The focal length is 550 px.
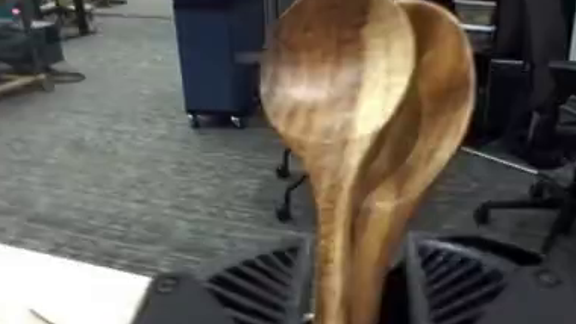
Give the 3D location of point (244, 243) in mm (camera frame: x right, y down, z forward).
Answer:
(-177, 342, 2346)

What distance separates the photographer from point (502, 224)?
2.506m

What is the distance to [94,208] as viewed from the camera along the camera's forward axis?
8.720ft

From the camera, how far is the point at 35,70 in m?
4.193

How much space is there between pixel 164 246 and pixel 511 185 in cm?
181.5

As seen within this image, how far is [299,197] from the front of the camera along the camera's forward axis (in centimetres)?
270.5

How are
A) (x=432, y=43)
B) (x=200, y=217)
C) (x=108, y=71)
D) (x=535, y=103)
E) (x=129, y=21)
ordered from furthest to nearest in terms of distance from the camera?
(x=129, y=21), (x=108, y=71), (x=200, y=217), (x=535, y=103), (x=432, y=43)

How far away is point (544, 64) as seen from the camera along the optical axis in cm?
197.9

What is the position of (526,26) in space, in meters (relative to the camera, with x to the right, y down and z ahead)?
(0.875, -0.500, 1.978)

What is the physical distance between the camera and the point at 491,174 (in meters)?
3.030

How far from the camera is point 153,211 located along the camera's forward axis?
261.6cm

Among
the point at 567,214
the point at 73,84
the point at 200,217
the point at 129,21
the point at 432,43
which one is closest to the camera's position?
the point at 432,43

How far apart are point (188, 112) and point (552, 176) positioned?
7.355 ft

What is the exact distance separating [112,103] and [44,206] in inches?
60.89

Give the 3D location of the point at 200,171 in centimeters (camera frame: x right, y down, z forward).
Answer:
(-45.4, 5.5, 301.5)

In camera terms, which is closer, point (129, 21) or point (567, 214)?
point (567, 214)

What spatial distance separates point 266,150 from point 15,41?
206.0 centimetres

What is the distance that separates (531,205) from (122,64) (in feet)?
12.516

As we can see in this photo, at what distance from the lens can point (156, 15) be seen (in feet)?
22.917

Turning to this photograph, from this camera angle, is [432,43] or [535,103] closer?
[432,43]

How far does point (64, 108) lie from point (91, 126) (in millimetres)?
457

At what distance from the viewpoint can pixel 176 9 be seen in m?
3.385
